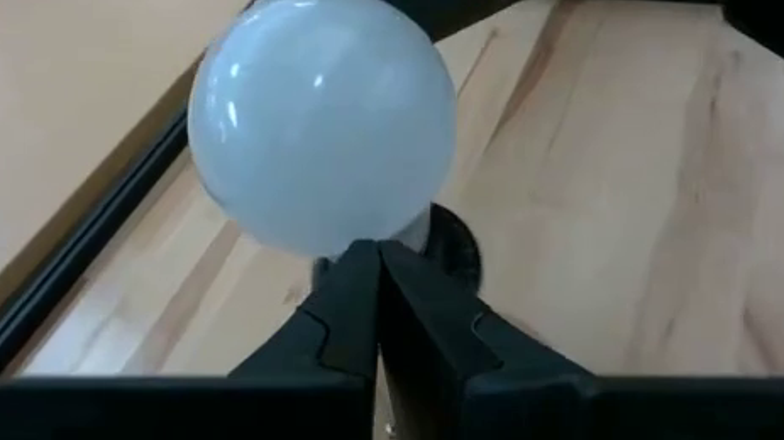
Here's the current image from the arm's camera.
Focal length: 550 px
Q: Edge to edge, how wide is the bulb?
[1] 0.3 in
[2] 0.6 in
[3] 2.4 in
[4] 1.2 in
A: [3]
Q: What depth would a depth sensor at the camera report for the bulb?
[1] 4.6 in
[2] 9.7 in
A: [1]
